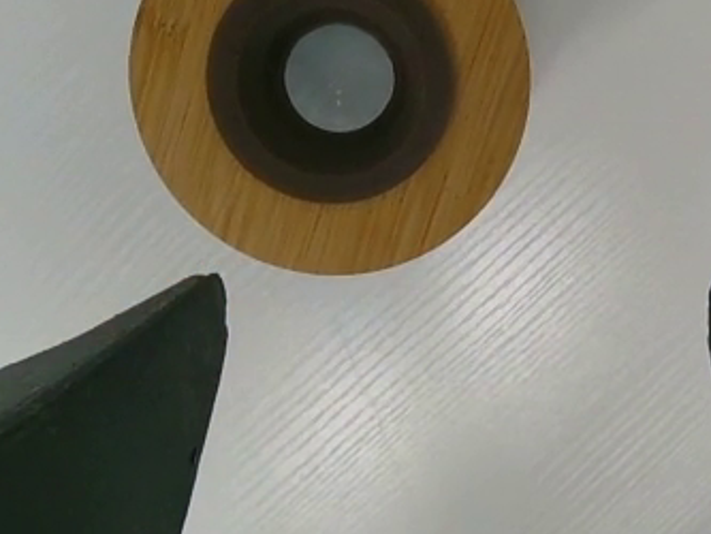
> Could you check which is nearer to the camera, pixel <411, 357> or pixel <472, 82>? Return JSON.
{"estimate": "pixel <472, 82>"}
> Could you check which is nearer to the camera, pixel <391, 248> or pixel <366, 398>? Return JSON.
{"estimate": "pixel <391, 248>"}
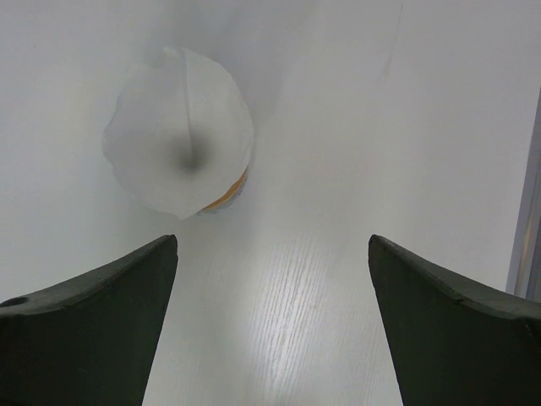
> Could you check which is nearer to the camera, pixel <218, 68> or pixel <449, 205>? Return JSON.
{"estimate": "pixel <218, 68>"}
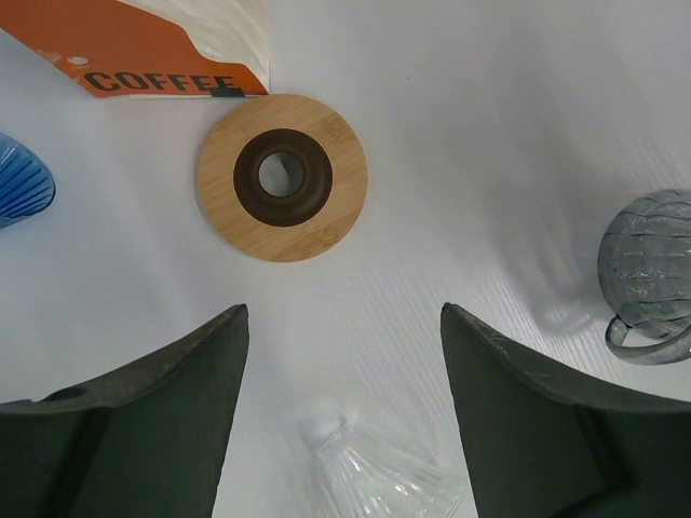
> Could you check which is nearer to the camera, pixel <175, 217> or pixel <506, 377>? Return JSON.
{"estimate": "pixel <506, 377>"}
